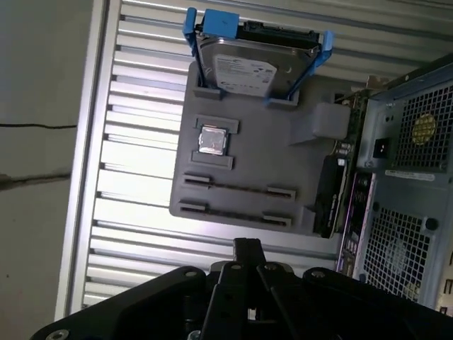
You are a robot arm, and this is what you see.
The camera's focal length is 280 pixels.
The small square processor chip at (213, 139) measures 0.03 meters across.
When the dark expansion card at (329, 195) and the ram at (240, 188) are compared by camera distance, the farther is the ram.
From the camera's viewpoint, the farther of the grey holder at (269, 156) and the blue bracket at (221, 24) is the grey holder.
